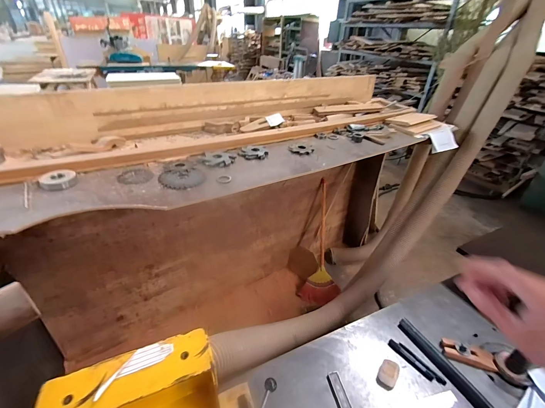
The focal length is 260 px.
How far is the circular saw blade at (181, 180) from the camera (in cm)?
84.9
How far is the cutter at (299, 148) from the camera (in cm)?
111.8
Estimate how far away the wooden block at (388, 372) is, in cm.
72.4
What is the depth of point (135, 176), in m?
0.843
